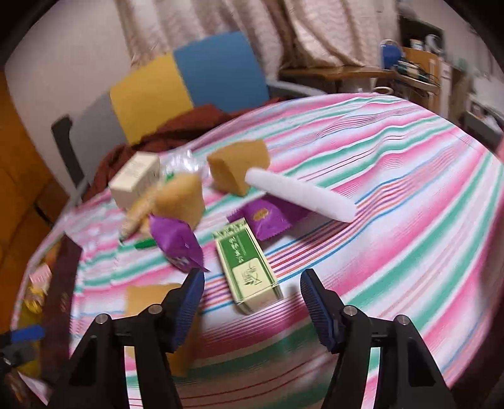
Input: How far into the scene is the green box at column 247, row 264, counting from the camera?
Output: Roughly 0.134 m
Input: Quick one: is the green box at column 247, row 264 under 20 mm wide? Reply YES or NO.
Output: NO
